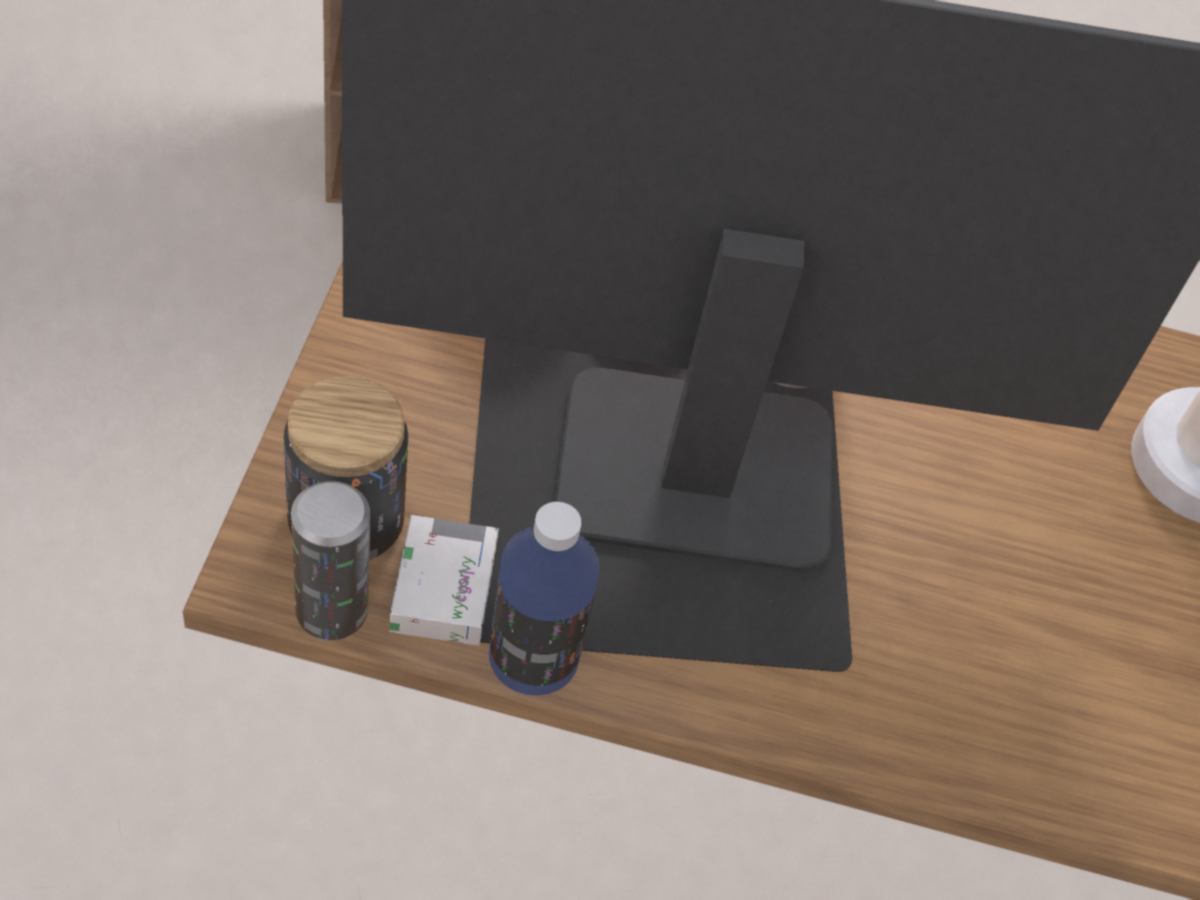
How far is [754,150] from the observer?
1083 millimetres

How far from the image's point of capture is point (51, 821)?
6.269 feet

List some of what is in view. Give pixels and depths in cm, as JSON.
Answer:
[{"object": "bottle", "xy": [543, 603], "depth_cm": 112.8}, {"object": "can", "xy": [331, 559], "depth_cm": 114.5}]

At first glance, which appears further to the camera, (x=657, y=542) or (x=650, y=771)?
(x=650, y=771)

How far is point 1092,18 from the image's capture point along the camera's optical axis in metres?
3.02

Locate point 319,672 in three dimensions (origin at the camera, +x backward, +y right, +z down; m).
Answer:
(-2.063, -0.342, 0.272)

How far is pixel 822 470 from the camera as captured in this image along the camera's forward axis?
1.37 metres

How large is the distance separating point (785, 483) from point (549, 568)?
30.6 cm

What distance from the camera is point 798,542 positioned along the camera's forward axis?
4.346 ft

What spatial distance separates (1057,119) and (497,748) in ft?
3.97

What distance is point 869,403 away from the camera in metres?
1.43

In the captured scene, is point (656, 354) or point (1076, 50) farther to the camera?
point (656, 354)

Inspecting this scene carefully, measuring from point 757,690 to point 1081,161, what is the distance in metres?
0.45

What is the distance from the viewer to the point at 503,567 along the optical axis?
1141 mm

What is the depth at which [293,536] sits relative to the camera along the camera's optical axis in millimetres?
1150

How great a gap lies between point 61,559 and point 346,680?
1.296 feet

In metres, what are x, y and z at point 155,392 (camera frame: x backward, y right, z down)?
(-2.283, -0.600, -0.078)
